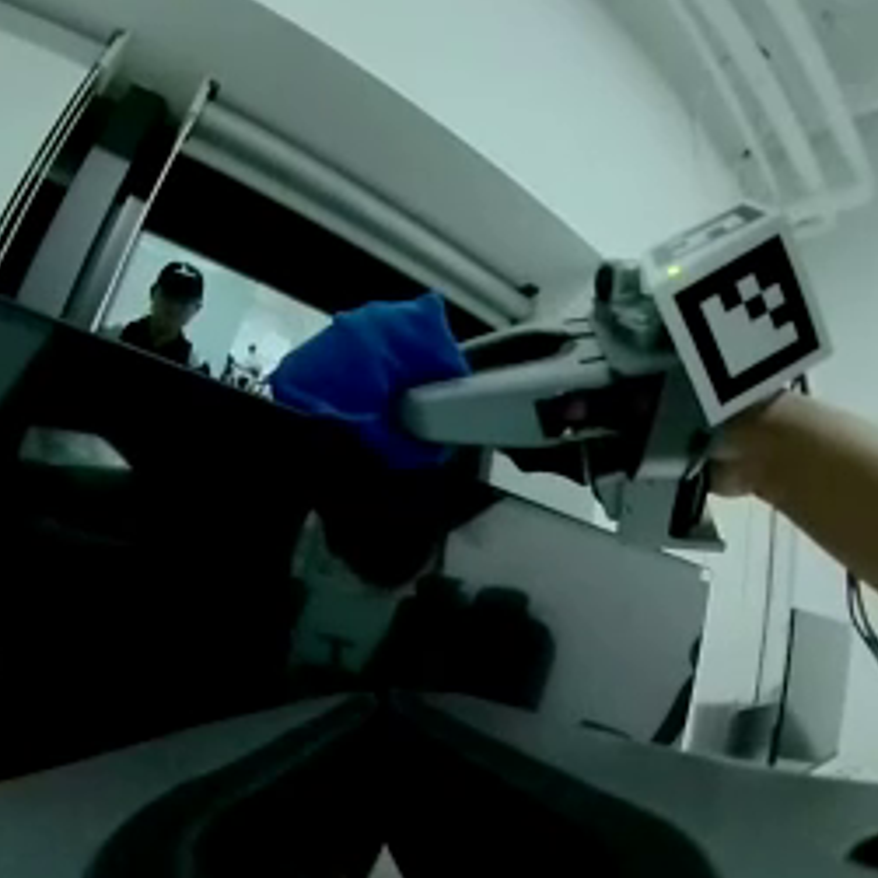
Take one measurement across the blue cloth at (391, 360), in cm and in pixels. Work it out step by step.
Real span ~ 7.4 cm
Edge pixels: (354, 427), (427, 296)
Span in the image = sqrt((427 - 354)**2 + (427 - 296)**2) = 150 px
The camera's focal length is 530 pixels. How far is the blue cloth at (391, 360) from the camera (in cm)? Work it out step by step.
Distance = focal length * real span / span in the image = 530 * 7.4 / 150 = 26.1 cm
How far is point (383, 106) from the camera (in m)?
0.66
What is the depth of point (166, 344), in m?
0.73
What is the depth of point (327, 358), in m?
0.25
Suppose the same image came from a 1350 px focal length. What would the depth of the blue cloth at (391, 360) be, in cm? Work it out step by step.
Distance = focal length * real span / span in the image = 1350 * 7.4 / 150 = 66.6 cm
